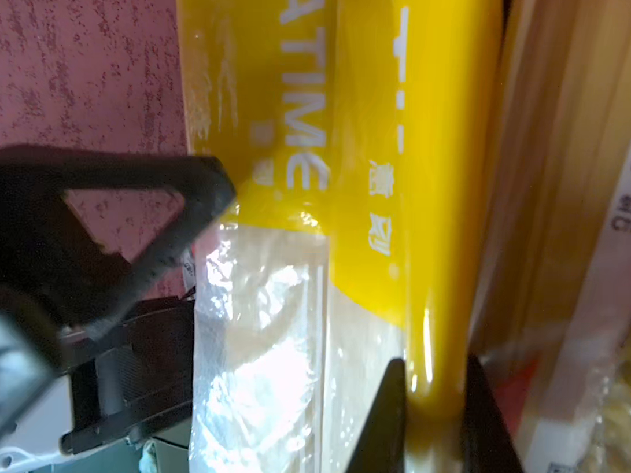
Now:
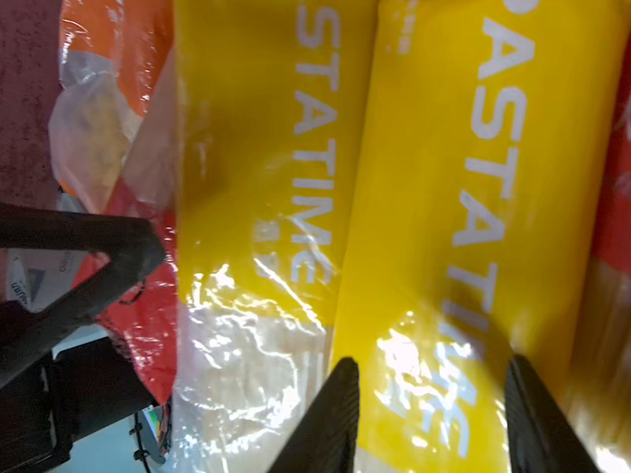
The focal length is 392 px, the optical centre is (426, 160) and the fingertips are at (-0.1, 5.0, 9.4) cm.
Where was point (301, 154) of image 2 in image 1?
[288, 45]
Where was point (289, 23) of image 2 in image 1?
out of view
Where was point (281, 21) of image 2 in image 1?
out of view
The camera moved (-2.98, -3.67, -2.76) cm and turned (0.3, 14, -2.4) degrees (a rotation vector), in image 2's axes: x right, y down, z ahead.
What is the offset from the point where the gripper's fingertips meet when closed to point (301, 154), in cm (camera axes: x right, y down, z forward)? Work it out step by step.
Same point in image 1: (288, 45)
Lens distortion: small
Corrected for the turn = (288, 45) rotated by (-0.3, -14, 2.4) degrees = (174, 24)
Parallax in y = 24 − 154 = -130 px
Pixels from centre = 24 − 160 = -136 px
Depth = (focal length × move down − pixels from centre × move ahead) / parallax = (392 × (-3.67) − (-136) × (-2.76)) / (-130) = (-1438.64 − 375.36) / (-130) = -1814 / (-130) = 14.0 cm
Right of the camera = (x − centre x) × depth / focal length = (301 − 426) × 14.0 / 392 = -4.5 cm
Down from the camera = (y − centre y) × depth / focal length = (154 − 160) × 14.0 / 392 = -0.2 cm
Offset = (right, down, depth) − fingertips = (-4.5, -0.2, 14.0) − (-0.1, 5.0, 9.4) = (-4.4, -5.2, 4.6) cm
Is that point where the fingertips would close? no
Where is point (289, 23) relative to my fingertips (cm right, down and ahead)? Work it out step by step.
Same point in image 1: out of view, so can't triangulate
Depth by eye ≈ 14.4 cm
Right of the camera ≈ -5.0 cm
Down from the camera ≈ -4.7 cm
Offset = (right, down, depth) − fingertips = (-5.0, -4.7, 14.4) − (-0.1, 5.0, 9.4) = (-4.9, -9.7, 5.0) cm
Is that point where the fingertips would close? no
